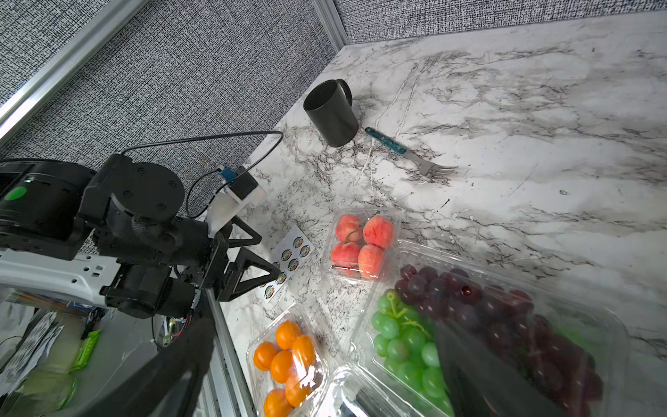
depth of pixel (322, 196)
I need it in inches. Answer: 18.2in
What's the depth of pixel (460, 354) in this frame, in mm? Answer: 85mm
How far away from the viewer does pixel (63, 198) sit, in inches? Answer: 8.9in
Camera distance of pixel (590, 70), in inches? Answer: 12.3in
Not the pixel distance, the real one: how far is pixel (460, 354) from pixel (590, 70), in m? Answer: 0.438m
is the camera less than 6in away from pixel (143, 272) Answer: No
